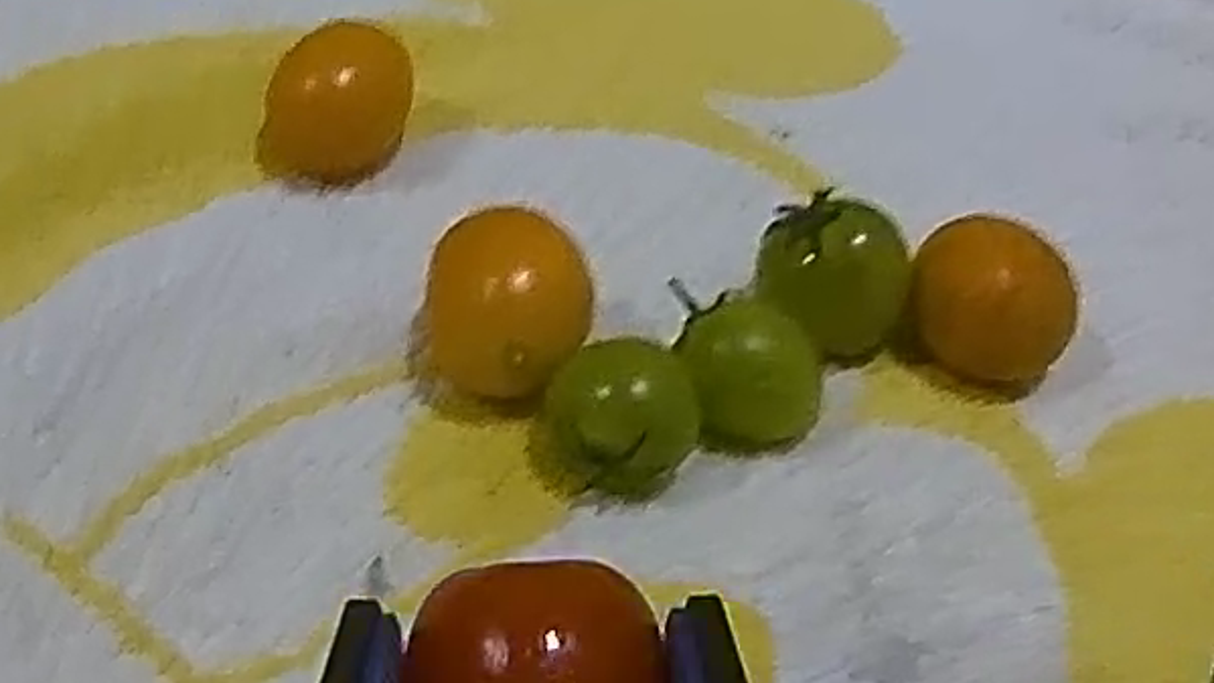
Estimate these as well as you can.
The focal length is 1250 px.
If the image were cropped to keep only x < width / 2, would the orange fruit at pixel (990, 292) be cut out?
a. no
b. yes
b
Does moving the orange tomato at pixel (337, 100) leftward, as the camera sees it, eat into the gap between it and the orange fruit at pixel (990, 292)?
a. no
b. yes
a
